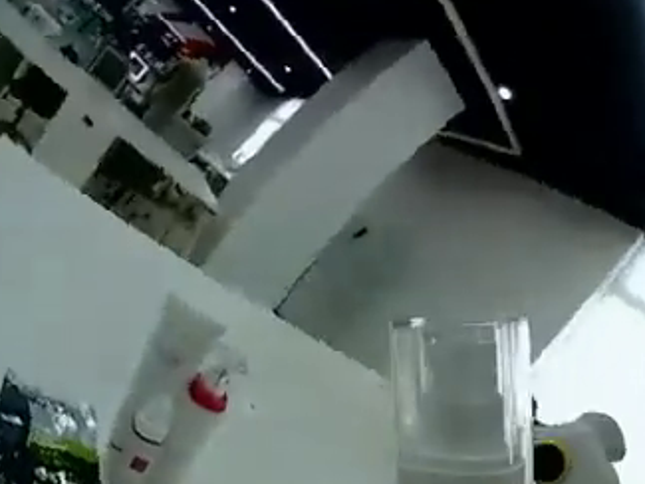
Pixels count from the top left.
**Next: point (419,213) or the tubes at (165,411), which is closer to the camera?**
The tubes at (165,411)

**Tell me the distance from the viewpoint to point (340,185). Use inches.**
About 117.2 in

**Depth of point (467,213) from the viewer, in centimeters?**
About 332.7 cm

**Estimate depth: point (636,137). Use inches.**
About 84.4 in

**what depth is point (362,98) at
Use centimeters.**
About 276.9 cm

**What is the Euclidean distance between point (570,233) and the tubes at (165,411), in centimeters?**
About 301.6 cm

